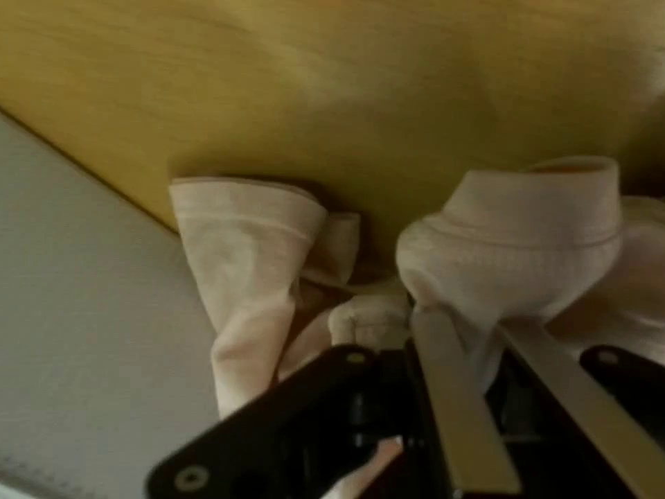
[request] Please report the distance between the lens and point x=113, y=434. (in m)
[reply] Point x=113, y=434 sits about 0.254 metres away.
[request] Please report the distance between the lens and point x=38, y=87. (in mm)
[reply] Maybe 264 millimetres.
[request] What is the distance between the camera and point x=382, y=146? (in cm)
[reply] Its depth is about 22.6 centimetres.
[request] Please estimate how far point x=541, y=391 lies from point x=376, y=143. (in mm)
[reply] Best guess: 151 millimetres.
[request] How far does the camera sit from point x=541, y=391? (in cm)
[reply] It's 9.6 centimetres away.
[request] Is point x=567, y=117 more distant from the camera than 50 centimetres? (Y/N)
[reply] N
